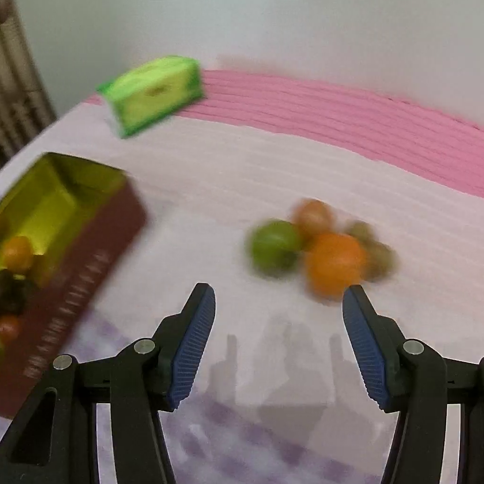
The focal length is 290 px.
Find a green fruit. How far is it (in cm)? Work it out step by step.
Position in the image: (274, 245)
Edges: (251, 259), (299, 235)
Apparent span = sqrt((299 - 251)^2 + (259 - 235)^2) = 54 px
Physical span: about 3.5 cm
Depth = focal length * physical span / apparent span = 290 * 3.5 / 54 = 18.8 cm
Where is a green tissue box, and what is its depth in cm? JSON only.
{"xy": [156, 89], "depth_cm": 32.4}
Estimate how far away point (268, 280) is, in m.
0.20
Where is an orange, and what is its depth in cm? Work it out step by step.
Position in the image: (337, 260)
Edges: (332, 299), (339, 233)
Apparent span = sqrt((339 - 332)^2 + (299 - 233)^2) = 66 px
Physical span: about 4.2 cm
Depth = focal length * physical span / apparent span = 290 * 4.2 / 66 = 18.5 cm
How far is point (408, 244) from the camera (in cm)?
20.9
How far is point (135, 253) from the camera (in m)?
0.22
